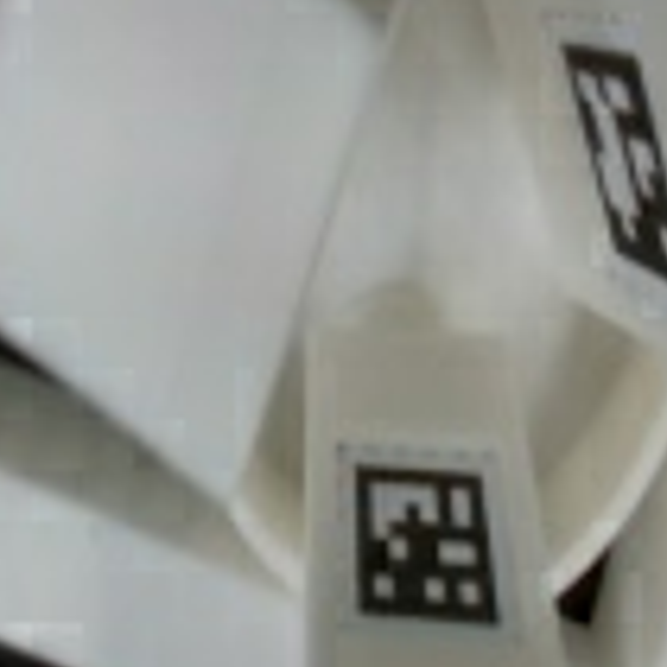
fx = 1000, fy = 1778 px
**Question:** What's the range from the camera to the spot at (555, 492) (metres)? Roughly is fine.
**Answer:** 0.20 m

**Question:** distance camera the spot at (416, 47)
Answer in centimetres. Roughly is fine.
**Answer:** 19 cm

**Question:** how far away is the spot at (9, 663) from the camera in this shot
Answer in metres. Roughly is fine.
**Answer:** 0.22 m

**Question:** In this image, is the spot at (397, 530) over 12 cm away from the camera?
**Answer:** Yes

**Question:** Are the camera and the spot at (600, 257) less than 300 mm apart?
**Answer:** Yes

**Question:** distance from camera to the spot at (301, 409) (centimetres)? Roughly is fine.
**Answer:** 20 cm

